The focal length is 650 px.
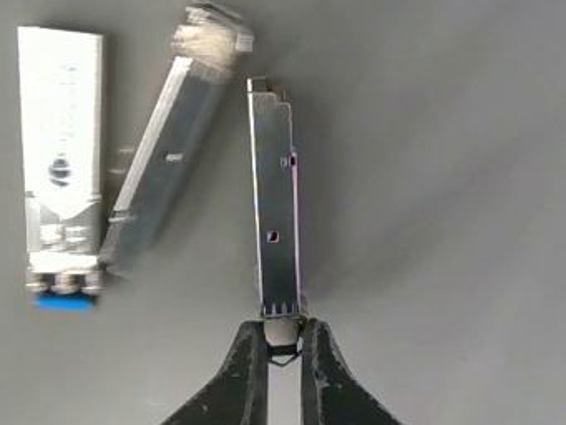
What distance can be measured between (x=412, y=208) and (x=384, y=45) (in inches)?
1.50

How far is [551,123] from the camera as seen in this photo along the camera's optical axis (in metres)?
0.14

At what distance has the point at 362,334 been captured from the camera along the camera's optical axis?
164 millimetres

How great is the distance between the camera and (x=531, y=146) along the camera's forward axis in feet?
0.48

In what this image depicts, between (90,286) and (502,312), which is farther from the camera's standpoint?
(502,312)

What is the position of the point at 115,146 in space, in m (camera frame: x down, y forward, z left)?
(-0.013, 0.136, 0.034)

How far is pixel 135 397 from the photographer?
0.17 m

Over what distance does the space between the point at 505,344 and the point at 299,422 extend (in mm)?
101

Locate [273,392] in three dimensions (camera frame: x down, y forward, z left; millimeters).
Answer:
(28, 99, 1)

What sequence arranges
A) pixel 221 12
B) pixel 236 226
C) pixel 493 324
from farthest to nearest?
pixel 493 324 > pixel 236 226 > pixel 221 12

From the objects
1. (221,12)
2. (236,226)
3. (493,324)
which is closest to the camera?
(221,12)

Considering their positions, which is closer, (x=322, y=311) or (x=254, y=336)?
(x=254, y=336)

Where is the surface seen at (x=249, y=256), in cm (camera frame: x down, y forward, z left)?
(1.0, 15.0, 0.8)

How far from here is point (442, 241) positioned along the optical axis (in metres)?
0.15

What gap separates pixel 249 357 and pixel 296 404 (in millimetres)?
22

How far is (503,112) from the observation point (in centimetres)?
14.2

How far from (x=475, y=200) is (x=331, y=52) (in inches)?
1.94

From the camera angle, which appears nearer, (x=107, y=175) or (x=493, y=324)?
(x=107, y=175)

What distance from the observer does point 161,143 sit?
5.15 inches

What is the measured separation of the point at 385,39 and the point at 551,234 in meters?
0.07

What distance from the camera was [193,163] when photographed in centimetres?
13.8

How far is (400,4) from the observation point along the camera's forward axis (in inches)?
5.12

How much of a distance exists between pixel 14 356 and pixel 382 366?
92 millimetres
